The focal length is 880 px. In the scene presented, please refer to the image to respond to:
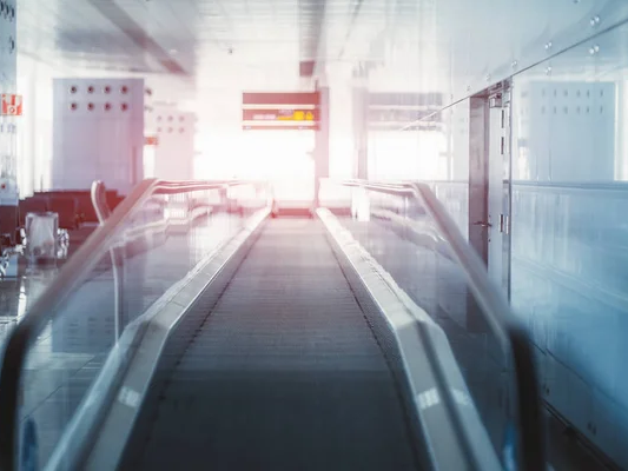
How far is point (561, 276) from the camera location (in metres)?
6.19

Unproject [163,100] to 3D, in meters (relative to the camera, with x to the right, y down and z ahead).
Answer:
(-7.03, -6.28, 40.92)

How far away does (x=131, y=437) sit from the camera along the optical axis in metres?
5.07

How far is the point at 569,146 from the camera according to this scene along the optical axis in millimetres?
5974

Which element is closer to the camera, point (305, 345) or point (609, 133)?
point (609, 133)

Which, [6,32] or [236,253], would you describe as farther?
[6,32]

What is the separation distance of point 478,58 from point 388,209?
177 inches

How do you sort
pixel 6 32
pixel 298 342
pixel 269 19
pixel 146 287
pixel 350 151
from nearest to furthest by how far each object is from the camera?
pixel 298 342 < pixel 146 287 < pixel 6 32 < pixel 269 19 < pixel 350 151

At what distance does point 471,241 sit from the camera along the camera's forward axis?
366 inches

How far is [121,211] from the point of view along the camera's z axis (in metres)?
5.81

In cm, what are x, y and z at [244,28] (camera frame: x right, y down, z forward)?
(-169, -502, 2135)

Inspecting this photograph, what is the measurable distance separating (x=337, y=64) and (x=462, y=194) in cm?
1829

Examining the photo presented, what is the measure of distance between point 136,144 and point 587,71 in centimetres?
2297

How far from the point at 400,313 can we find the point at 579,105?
2.01 m

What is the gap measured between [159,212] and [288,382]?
6.74 m

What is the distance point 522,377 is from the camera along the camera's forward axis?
348cm

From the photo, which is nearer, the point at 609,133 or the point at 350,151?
the point at 609,133

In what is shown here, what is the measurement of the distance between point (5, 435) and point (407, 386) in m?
2.80

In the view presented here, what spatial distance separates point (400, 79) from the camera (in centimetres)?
1548

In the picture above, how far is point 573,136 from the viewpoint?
5.91 meters

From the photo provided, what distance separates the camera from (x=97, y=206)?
2023cm

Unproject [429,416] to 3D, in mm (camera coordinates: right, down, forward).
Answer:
(666, 1043, 5079)

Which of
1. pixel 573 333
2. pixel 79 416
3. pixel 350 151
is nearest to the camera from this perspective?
pixel 79 416
